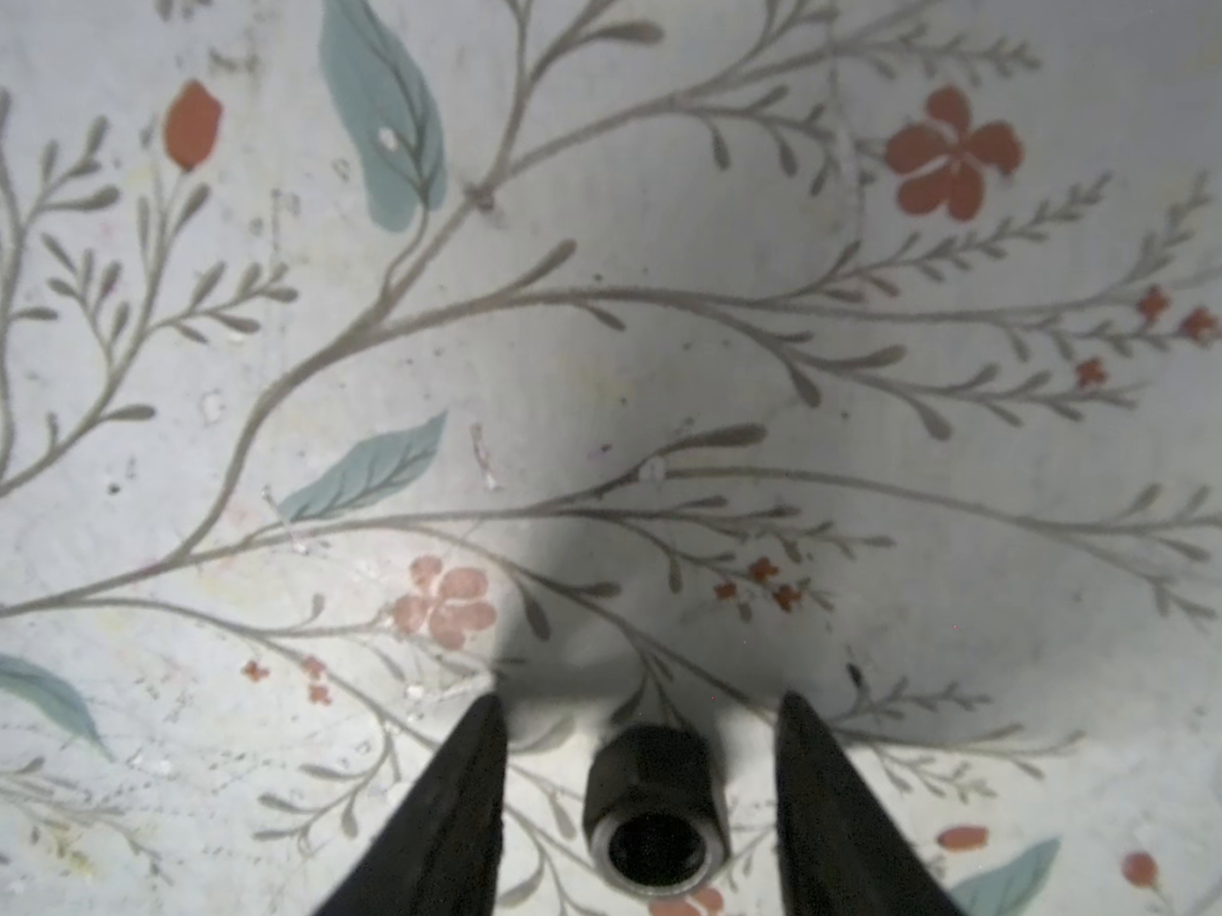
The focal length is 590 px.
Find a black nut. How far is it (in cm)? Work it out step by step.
Pixel: (649, 808)
Endpoints: (582, 825), (717, 797)
Size in pixels = sqrt((717 - 582)**2 + (825 - 797)**2) = 138 px
Real size ~ 2.1 cm
Depth = focal length * real size / size in pixels = 590 * 2.1 / 138 = 9.0 cm
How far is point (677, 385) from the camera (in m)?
0.080
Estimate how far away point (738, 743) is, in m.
0.097
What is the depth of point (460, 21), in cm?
6.9
